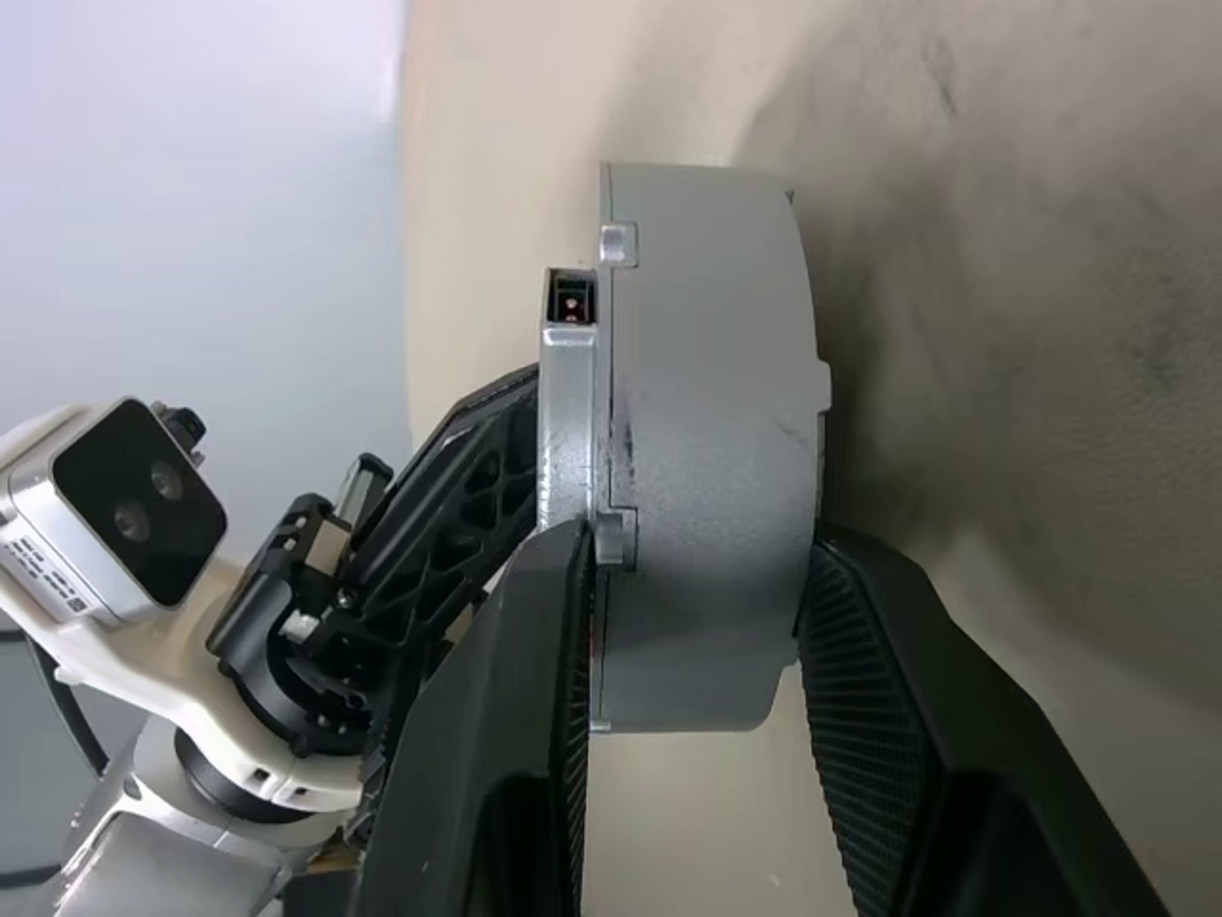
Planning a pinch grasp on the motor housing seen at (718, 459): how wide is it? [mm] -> 33 mm.
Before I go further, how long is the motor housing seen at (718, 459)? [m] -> 0.077 m.
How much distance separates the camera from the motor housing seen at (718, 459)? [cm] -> 8.6 cm.
